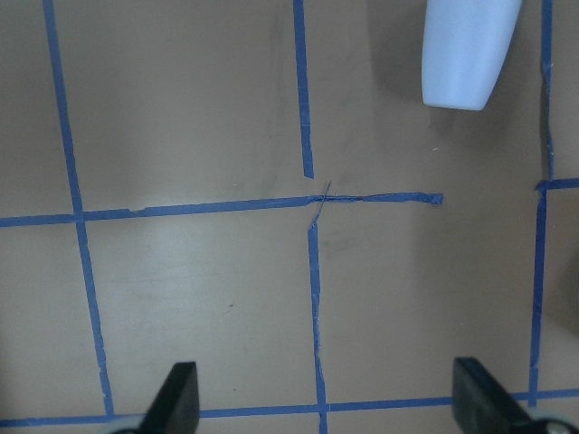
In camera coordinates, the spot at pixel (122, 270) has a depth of 45.0 centimeters.
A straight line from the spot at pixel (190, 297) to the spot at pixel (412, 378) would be 26.2 centimeters long.
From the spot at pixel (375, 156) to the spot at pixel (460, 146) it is 8.5 centimeters.
